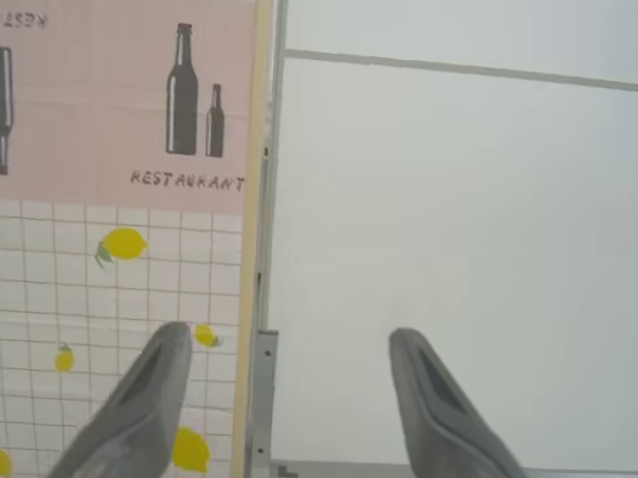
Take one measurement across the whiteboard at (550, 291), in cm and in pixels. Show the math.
Actual size ≈ 73.2 cm
Endpoints: (534, 466), (569, 86)
Apparent size = √((569 − 534)² + (466 − 86)²) = 382 px
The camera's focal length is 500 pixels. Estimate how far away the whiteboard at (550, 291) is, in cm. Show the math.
Depth = focal length × actual size ÷ apparent size = 500 × 73.2 ÷ 382 = 95.8 cm
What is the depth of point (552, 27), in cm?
83.7
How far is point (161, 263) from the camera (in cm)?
75.0
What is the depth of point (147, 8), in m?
0.67
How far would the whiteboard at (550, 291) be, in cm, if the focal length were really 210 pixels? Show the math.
Depth = focal length × actual size ÷ apparent size = 210 × 73.2 ÷ 382 = 40.2 cm
